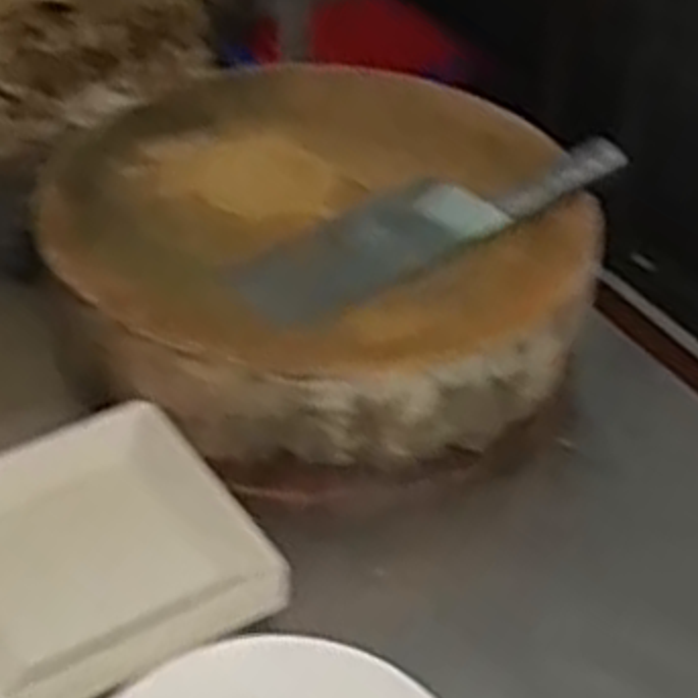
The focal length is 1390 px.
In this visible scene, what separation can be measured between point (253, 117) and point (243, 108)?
0.014 meters

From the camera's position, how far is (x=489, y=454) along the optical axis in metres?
1.016

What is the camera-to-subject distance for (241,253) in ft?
3.618

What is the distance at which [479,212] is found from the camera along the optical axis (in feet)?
3.381

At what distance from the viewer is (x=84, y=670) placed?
805 mm

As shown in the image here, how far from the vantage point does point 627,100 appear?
2.445 m

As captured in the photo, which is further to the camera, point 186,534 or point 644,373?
point 644,373

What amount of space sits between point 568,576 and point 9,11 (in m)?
0.724

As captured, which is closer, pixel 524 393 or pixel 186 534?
pixel 186 534

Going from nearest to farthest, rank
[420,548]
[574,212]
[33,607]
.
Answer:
[33,607] → [420,548] → [574,212]

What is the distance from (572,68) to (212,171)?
1.460m

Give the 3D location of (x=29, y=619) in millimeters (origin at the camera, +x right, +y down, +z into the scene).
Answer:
(-195, 165, 850)

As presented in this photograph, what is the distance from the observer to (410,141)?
1157 millimetres

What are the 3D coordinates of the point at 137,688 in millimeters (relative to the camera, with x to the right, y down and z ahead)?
(-121, 195, 794)

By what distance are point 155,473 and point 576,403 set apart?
0.343 meters

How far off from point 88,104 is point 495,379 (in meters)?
0.611

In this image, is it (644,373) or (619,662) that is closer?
(619,662)

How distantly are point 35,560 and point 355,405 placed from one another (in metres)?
0.227

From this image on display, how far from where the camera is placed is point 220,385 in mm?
923

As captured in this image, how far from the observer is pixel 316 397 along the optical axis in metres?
0.914

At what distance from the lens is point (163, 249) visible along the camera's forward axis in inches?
42.74

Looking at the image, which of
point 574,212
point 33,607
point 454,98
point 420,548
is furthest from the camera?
point 454,98

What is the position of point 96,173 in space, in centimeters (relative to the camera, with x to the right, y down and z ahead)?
(-20.1, -14.0, 112.5)
